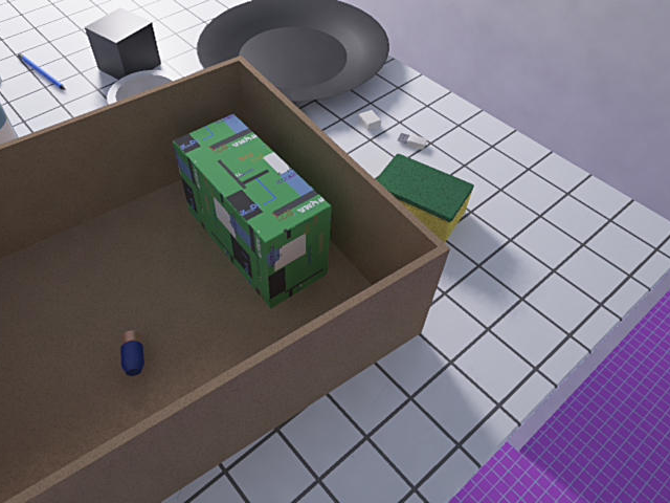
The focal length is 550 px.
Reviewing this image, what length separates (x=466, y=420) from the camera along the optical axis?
0.447 m

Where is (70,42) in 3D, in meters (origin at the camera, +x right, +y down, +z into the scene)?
(-0.381, -0.301, 0.762)

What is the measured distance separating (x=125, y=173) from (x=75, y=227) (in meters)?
0.077

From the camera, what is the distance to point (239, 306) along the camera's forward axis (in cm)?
49.8

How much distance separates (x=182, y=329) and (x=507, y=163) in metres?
0.404

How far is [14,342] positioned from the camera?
46.3cm

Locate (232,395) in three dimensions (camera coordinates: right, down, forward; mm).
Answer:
(-65, 92, 346)

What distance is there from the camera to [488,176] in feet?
2.047

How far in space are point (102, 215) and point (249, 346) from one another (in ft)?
0.739

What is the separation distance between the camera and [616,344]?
94.1cm

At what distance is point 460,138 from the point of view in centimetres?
66.2

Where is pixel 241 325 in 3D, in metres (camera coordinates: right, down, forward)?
(-0.084, 0.066, 0.486)

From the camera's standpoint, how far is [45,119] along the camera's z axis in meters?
0.654

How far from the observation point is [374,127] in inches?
26.12

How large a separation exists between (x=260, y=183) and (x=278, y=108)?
93 millimetres

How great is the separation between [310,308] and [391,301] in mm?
120

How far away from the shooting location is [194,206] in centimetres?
54.2
